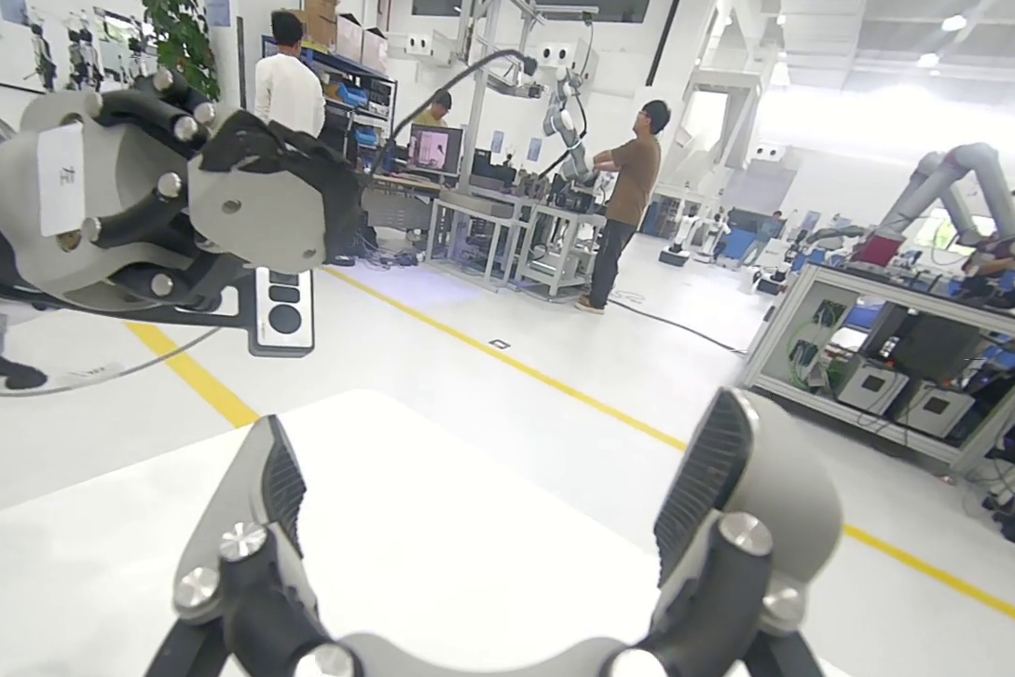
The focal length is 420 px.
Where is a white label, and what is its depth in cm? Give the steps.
Location: (61, 147)
Endpoints: (59, 126), (62, 232)
Apparent span = sqrt((62 - 59)^2 + (232 - 126)^2) = 106 px
Real span: about 3.9 cm
Depth = focal length * real span / apparent span = 420 * 3.9 / 106 = 15.5 cm
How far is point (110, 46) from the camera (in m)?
4.889
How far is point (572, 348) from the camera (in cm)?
305.7
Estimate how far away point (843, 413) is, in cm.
258.0
